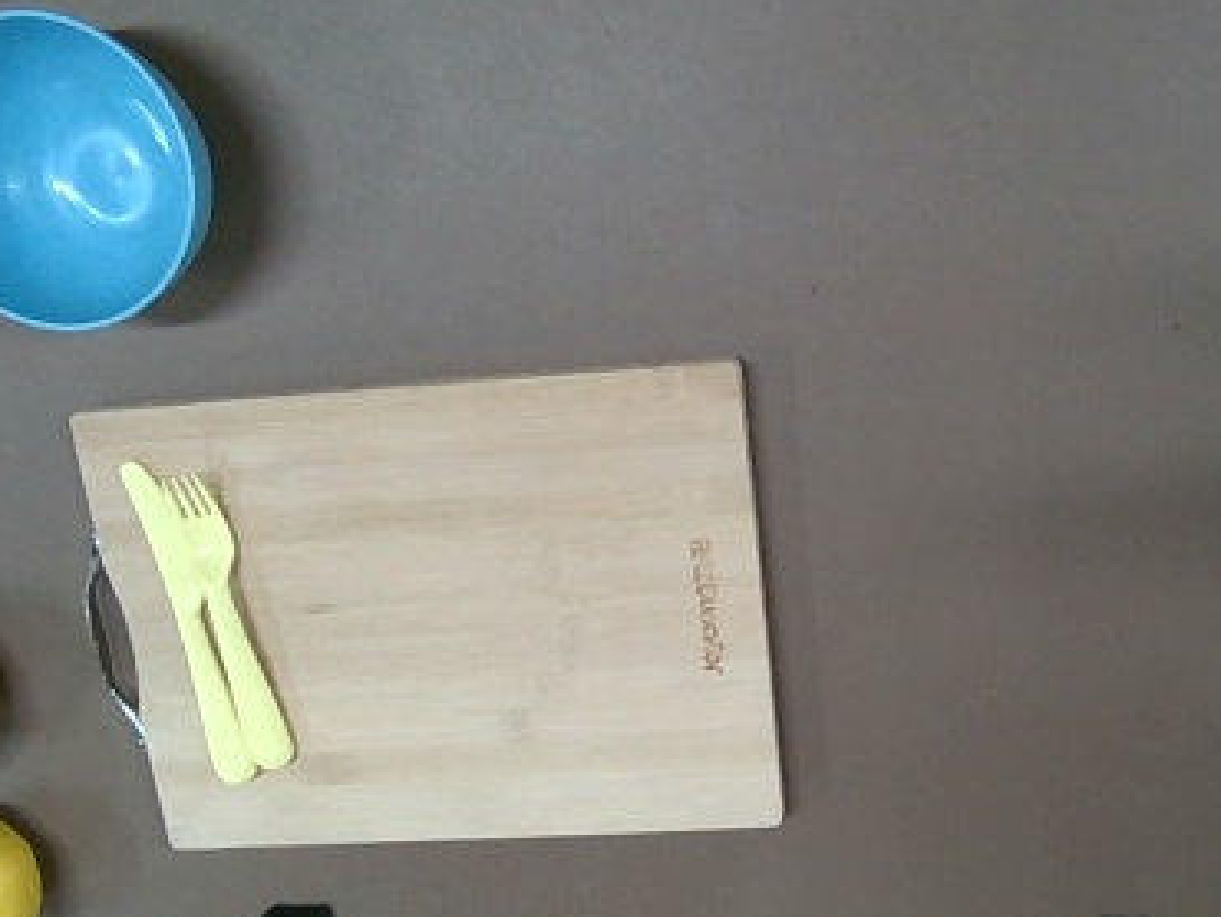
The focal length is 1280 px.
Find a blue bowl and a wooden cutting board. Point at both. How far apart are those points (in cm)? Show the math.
Blue bowl: at (54, 176), depth ~ 58.8 cm
Wooden cutting board: at (503, 575), depth ~ 62.9 cm
Difference in the image plane ~ 27.4 cm
Depth difference = 62.9 - 58.8 = 4.1 cm
Distance = sqrt(difference in the image plane**2 + depth difference**2) = sqrt(27.4**2 + 4.1**2) = 27.7 cm
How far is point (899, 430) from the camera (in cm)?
61.0
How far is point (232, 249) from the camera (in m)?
0.607
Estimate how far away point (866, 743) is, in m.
0.653
